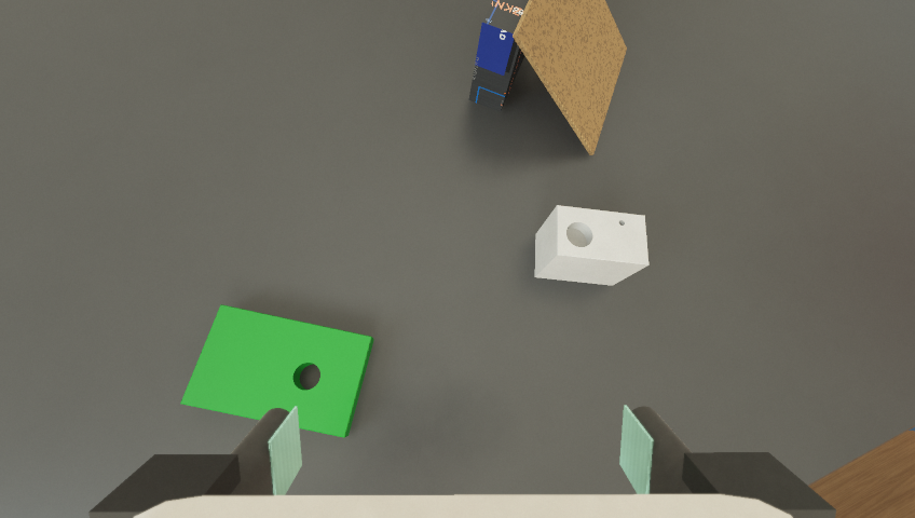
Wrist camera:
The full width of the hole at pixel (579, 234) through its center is 0.019 m.
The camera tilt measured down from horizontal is 70 deg.
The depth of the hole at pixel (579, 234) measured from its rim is 0.011 m.
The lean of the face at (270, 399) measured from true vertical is 90 deg.
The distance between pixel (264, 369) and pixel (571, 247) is 0.225 m.
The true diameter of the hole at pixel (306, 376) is 0.018 m.
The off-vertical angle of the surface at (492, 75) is 0 deg.
